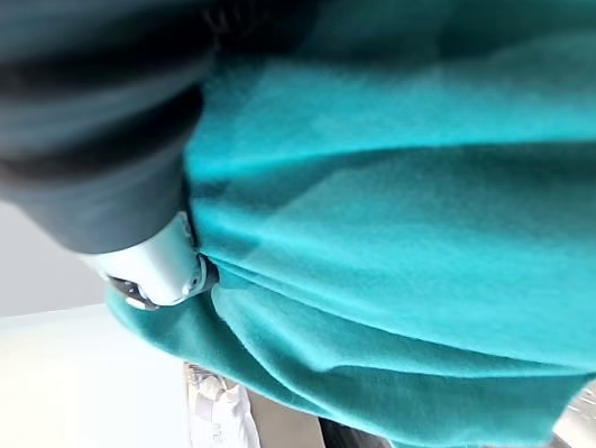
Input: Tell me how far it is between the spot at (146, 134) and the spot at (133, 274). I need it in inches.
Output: Approx. 1.7 in.
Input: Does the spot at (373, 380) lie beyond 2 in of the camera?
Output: Yes.
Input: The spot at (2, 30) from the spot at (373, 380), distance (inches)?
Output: Approx. 5.0 in.
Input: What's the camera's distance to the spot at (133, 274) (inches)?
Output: Approx. 3.5 in.
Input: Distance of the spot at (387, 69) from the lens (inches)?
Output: Approx. 2.6 in.
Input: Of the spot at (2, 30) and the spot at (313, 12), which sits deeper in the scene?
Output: The spot at (313, 12).
